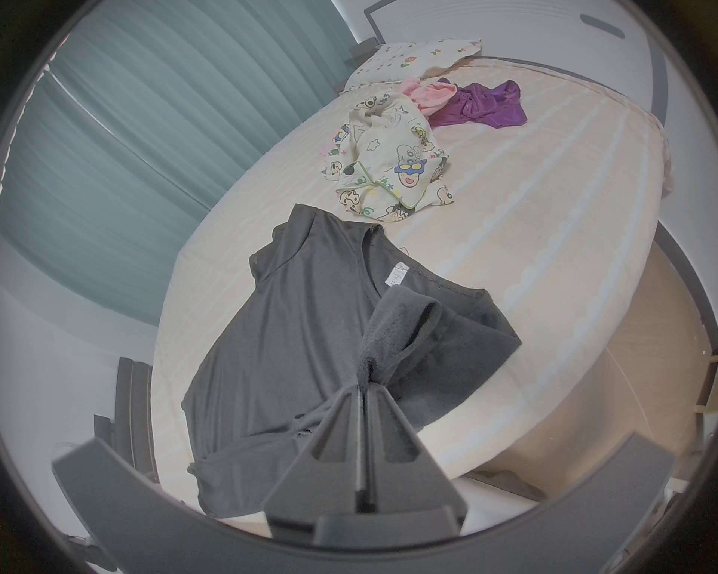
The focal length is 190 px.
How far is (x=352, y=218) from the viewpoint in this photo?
1.032 ft

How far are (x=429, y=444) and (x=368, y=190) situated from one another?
30.8 cm

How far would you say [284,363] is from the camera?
251 millimetres

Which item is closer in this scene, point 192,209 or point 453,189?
point 453,189

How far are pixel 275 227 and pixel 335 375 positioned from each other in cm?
33.6

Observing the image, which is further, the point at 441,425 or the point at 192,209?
the point at 192,209

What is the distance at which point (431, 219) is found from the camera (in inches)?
9.67

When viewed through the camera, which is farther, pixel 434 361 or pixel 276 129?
pixel 276 129

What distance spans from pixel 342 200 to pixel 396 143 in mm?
117

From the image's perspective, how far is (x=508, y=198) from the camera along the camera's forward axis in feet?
0.67

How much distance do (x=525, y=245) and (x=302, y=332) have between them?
0.971ft

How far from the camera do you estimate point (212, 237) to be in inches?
27.25

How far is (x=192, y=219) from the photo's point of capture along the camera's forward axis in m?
1.21

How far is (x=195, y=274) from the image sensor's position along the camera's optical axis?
2.018 ft

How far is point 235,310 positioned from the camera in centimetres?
36.8

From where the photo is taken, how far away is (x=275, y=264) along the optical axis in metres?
0.34

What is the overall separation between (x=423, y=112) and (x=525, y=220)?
289 mm

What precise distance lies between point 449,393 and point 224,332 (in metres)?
0.41

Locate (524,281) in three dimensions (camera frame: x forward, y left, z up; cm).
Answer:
(16.1, -17.0, 0.6)

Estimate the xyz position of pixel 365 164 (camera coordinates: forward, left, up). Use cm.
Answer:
(26.1, -1.0, 18.4)

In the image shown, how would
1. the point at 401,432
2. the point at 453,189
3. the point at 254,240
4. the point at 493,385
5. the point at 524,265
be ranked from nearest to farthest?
the point at 401,432
the point at 493,385
the point at 524,265
the point at 453,189
the point at 254,240

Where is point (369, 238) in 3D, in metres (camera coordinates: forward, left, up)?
(0.266, -0.015, 0.067)

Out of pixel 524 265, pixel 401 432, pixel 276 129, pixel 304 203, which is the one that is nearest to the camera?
pixel 401 432
